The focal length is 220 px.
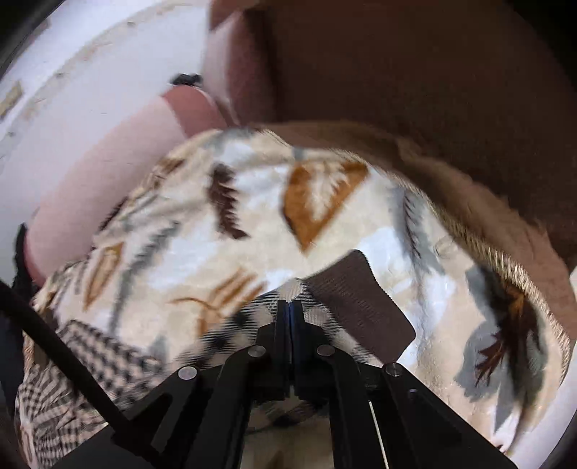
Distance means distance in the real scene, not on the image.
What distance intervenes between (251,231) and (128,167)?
41.6 cm

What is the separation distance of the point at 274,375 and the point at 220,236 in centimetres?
23.0

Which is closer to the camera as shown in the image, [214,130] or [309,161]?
[309,161]

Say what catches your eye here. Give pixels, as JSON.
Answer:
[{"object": "brown armrest", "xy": [433, 72]}]

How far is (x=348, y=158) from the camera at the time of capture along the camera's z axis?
294mm

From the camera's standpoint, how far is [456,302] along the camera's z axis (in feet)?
0.46

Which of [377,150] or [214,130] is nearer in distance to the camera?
[377,150]

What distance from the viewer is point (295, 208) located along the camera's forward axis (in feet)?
0.85

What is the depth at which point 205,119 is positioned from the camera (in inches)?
18.37

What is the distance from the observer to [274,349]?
0.267 feet

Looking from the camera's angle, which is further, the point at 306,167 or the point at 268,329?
the point at 306,167

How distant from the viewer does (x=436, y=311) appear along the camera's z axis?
0.14 m

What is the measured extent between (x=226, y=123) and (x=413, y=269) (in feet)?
1.81

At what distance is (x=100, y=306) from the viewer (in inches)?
10.46

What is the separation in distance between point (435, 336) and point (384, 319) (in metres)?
0.05

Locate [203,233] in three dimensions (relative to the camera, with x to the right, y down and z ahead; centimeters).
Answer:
(-11.1, -2.1, 28.8)

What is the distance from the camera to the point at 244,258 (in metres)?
0.24

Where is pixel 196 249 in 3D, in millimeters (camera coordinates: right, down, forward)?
(-113, 1, 269)
